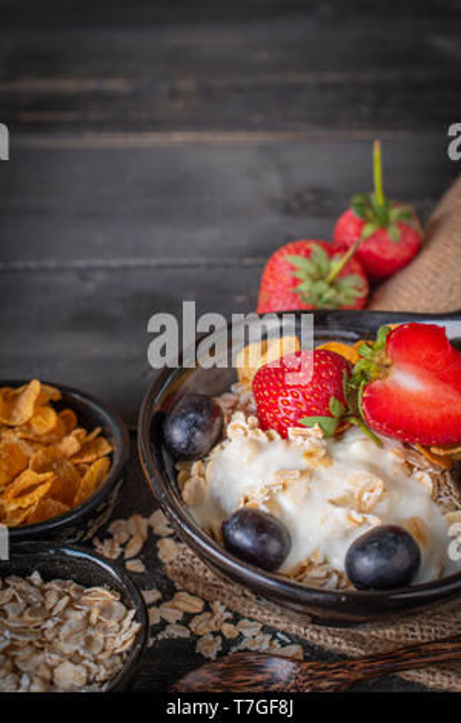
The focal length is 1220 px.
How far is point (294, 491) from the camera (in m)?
0.296
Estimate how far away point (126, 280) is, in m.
0.457
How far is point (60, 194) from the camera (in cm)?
51.3
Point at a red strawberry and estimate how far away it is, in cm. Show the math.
Location: (378, 229)
Opposite edges: (375, 142), (386, 277)
Size in pixels = sqrt((386 - 375)**2 + (277 - 142)**2) = 135 px
Real size ~ 4.8 cm
Depth = focal length * real size / size in pixels = 1220 * 4.8 / 135 = 43.4 cm
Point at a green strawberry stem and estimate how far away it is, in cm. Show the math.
Location: (378, 174)
Opposite edges: (375, 140), (380, 205)
Size in pixels = sqrt((380 - 375)**2 + (205 - 140)**2) = 65 px
Real size ~ 2.3 cm
Depth = focal length * real size / size in pixels = 1220 * 2.3 / 65 = 43.2 cm
